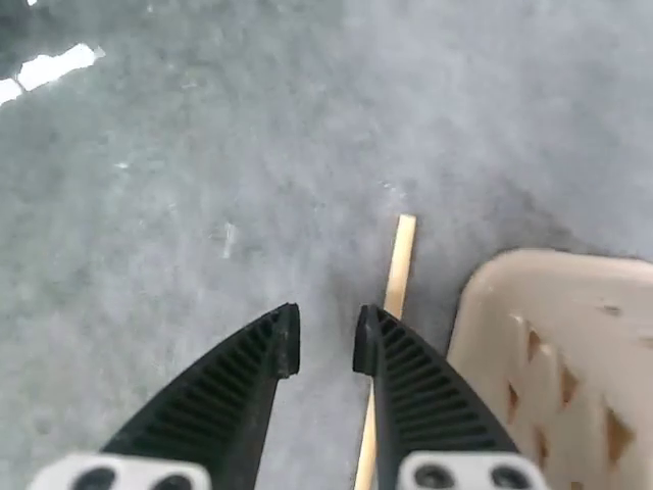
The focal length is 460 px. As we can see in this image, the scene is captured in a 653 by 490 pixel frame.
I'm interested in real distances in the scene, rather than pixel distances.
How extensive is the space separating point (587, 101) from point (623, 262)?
54 millimetres

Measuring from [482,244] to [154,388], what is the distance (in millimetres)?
115

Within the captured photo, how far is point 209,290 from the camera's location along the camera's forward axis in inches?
5.52

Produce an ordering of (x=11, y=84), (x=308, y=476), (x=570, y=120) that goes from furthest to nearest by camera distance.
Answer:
1. (x=308, y=476)
2. (x=570, y=120)
3. (x=11, y=84)

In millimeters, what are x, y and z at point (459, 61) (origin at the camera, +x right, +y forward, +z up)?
(35, 131, 52)

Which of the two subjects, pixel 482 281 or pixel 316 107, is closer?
pixel 316 107

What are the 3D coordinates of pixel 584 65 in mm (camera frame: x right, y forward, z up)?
(73, 136, 53)

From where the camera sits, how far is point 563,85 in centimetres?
13.7

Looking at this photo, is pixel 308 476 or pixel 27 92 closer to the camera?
pixel 27 92

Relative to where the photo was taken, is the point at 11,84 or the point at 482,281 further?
the point at 482,281

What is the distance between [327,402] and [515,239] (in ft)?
0.27

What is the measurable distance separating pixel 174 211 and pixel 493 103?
0.10 metres

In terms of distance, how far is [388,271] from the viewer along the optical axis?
0.15 metres

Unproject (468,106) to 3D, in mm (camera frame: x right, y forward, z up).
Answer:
(38, 135, 41)

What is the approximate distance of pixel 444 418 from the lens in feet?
0.29

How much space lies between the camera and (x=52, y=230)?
0.13 metres

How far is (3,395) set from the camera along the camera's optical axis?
5.65 inches

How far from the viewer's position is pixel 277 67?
125 millimetres

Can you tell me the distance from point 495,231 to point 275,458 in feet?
0.36

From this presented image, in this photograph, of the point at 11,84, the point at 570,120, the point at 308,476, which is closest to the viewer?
the point at 11,84

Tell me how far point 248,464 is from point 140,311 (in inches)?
2.75

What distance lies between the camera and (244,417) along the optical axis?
0.301 feet

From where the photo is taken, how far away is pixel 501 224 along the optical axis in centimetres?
14.7
